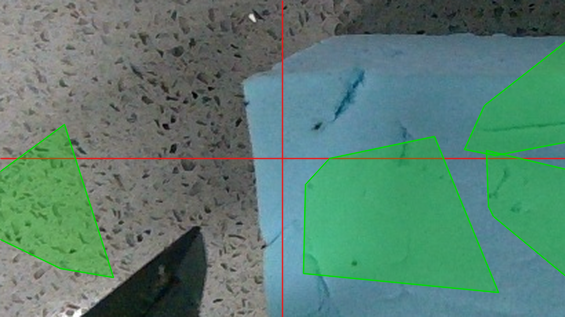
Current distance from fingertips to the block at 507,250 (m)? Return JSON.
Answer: {"result_m": 0.035}
